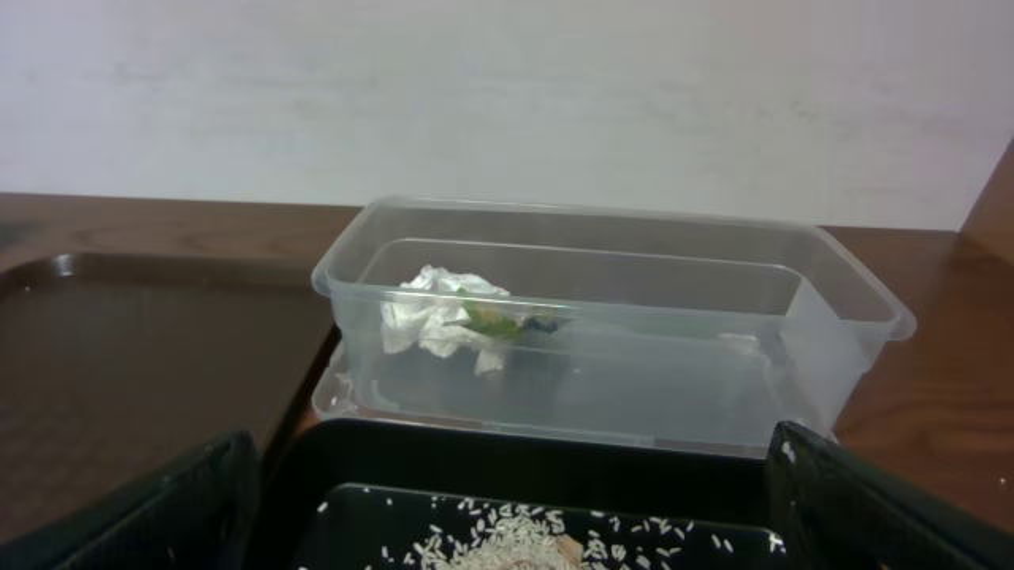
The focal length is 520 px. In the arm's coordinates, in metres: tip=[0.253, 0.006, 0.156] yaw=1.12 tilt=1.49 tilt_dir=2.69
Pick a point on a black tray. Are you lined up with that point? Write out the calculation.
Black tray: pixel (417, 464)
Spot straight below the gripper: below the picture
Offset right in the picture ≈ -0.044 m
Offset up in the picture ≈ 0.124 m
Picture right, in the arm's axes = (cos(yaw), sin(yaw)) = (cos(1.12), sin(1.12)) = (0.436, 0.900)
Picture up, in the arm's axes = (-sin(yaw), cos(yaw)) = (-0.900, 0.436)
Move = offset right · picture right + offset up · picture up = -0.044 · (0.436, 0.900) + 0.124 · (-0.900, 0.436) = (-0.131, 0.014) m
Target = tip + move = (0.253, 0.006) + (-0.131, 0.014) = (0.122, 0.020) m
Length of the move = √((-0.131)² + 0.014²) = 0.132 m
Lined up (within 0.02 m)? 0.132 ≥ 0.02, so no
